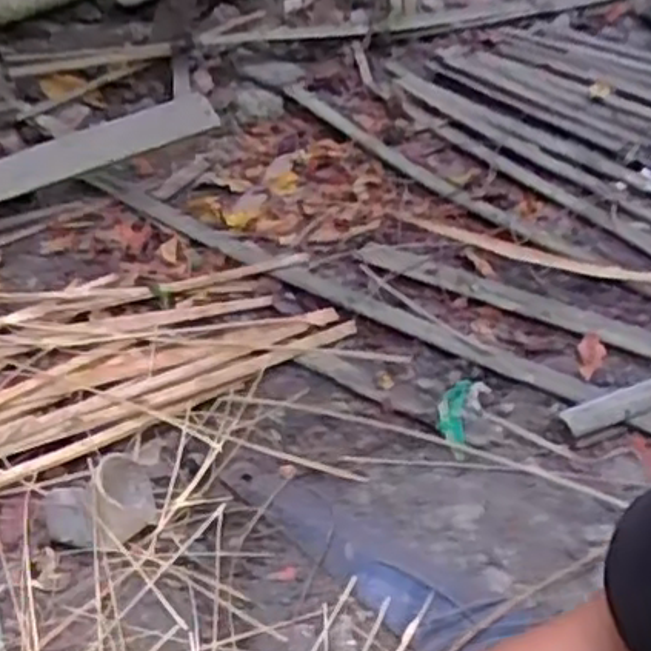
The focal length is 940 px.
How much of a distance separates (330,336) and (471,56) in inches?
34.68

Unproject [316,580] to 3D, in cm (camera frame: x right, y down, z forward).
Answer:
(-0.9, 24.8, 89.6)

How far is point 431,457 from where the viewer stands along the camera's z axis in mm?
1021

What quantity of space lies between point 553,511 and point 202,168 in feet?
2.792

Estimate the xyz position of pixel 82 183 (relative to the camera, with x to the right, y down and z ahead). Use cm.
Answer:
(-37.0, -21.3, 143.0)

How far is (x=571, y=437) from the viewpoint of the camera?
103.7 cm

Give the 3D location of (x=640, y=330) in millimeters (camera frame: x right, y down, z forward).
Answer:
(372, 9, 1170)

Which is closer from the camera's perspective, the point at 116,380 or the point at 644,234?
the point at 116,380

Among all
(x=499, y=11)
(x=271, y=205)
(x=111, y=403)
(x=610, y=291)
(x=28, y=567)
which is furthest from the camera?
(x=499, y=11)

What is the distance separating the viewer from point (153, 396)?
42.73 inches

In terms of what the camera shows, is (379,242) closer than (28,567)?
No

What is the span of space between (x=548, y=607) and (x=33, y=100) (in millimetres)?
1150

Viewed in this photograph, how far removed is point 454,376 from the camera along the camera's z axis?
113.5 cm

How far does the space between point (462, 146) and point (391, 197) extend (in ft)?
0.595

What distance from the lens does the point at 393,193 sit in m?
1.479

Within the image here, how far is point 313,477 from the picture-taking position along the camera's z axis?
101.5 centimetres

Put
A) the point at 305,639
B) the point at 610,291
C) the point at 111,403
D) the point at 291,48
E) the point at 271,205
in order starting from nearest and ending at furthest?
the point at 305,639, the point at 111,403, the point at 610,291, the point at 271,205, the point at 291,48

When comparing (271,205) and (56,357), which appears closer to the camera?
(56,357)

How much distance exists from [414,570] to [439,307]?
430mm

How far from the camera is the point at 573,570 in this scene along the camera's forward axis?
2.929 feet

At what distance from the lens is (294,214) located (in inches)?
56.94

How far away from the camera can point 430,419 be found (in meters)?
1.077

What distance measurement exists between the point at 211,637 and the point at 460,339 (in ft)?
1.669
